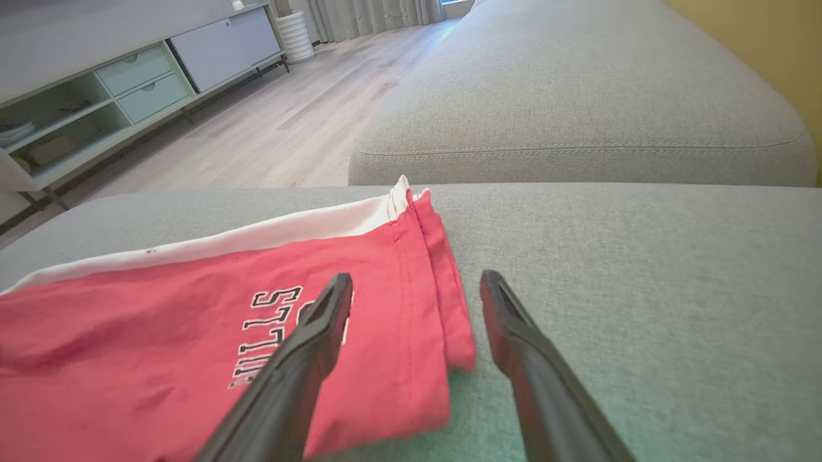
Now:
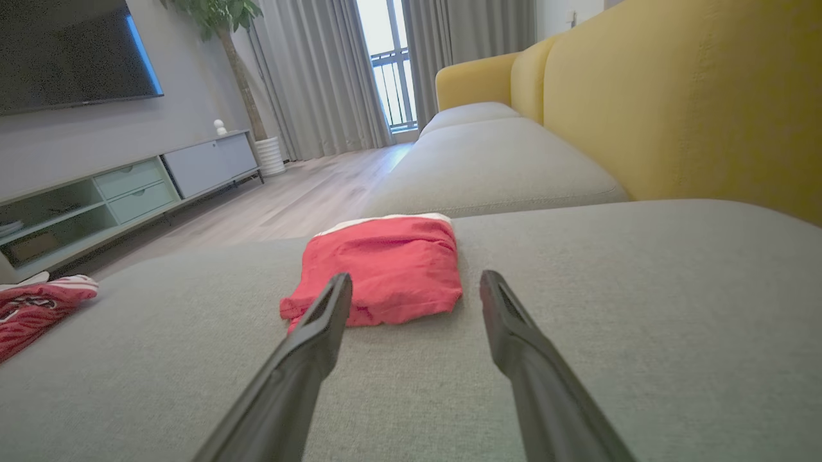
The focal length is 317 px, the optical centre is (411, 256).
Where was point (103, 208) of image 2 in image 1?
[112, 106]
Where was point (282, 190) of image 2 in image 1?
[308, 82]
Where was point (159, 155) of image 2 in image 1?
[165, 39]
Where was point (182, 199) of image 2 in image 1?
[198, 93]
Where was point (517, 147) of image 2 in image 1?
[618, 32]
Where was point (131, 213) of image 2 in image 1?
[144, 111]
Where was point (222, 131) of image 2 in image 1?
[238, 5]
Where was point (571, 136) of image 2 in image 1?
[706, 18]
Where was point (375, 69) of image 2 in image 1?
out of view
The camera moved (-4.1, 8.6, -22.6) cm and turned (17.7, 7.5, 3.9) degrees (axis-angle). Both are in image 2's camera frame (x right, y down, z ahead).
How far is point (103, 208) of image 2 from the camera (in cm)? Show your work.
Same point in image 1: (112, 106)
Lens distortion: too large to triangulate
Estimated depth ≈ 173.7 cm
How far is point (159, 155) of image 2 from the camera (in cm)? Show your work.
Same point in image 1: (165, 39)
Lens distortion: too large to triangulate
Estimated depth ≈ 202.3 cm
